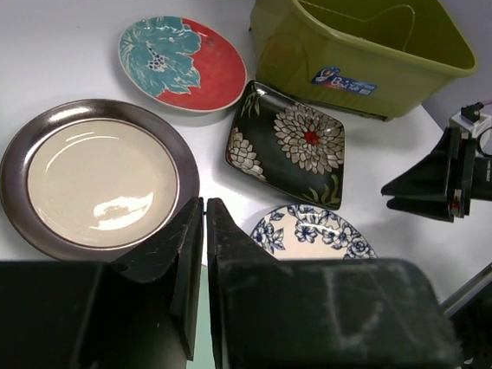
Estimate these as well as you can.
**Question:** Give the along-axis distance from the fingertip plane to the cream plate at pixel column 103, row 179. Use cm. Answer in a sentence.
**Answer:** The fingertips would come level with the cream plate at pixel column 103, row 179 after a forward move of 16.6 cm.

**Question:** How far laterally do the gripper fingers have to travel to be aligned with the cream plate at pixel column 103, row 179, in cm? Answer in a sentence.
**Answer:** Compared with the fingertips, the cream plate at pixel column 103, row 179 sits off to the side by 13.3 cm to the left.

